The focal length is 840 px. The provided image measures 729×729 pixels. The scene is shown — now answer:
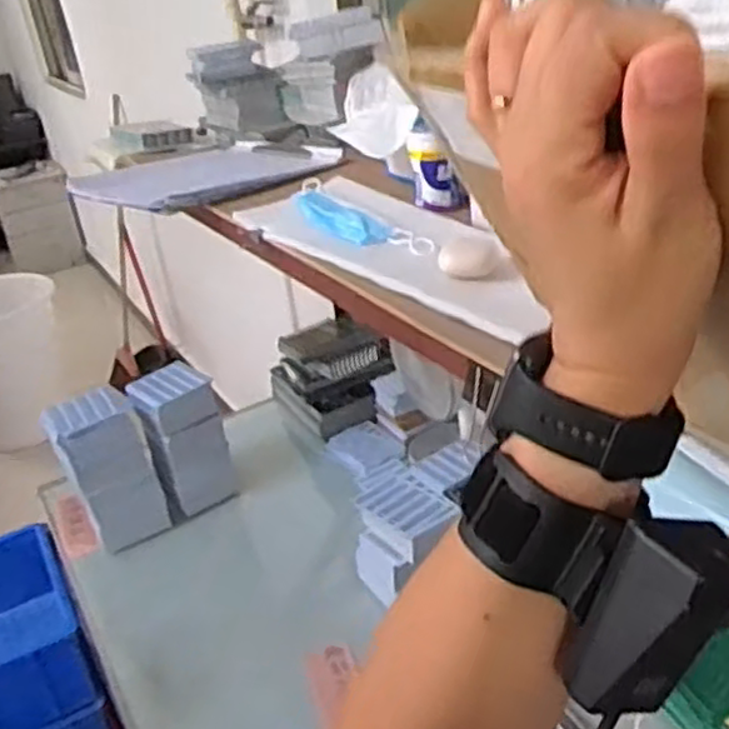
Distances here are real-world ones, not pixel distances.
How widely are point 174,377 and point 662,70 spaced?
1.41 metres

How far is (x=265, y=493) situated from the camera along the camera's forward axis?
1535 millimetres

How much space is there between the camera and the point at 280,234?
2.790 ft

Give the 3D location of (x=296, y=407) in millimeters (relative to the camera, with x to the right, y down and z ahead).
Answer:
(-139, 88, 1733)

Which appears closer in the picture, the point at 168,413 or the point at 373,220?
the point at 373,220

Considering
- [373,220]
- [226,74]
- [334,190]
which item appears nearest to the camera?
[373,220]

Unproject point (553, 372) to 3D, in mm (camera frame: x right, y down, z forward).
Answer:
(63, 3, 280)

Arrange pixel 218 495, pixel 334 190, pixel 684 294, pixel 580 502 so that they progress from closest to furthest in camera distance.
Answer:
pixel 684 294 → pixel 580 502 → pixel 334 190 → pixel 218 495

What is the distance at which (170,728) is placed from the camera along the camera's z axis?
1111mm

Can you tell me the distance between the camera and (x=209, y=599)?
1.22m

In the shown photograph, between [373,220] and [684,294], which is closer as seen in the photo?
[684,294]

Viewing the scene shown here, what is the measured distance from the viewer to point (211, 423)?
1.46 m

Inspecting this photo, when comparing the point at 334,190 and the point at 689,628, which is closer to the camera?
the point at 689,628

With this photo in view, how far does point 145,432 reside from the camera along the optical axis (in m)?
1.42

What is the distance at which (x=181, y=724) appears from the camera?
3.642 feet

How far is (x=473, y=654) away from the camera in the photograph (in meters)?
0.29

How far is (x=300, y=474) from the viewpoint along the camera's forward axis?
157.2cm

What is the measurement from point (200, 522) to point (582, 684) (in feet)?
4.12

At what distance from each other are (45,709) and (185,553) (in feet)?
1.12

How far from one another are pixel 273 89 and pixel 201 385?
19.75 inches

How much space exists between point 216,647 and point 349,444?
1.715ft

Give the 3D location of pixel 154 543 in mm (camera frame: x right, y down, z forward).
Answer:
(-351, 299, 1415)

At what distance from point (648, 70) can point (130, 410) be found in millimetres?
1302
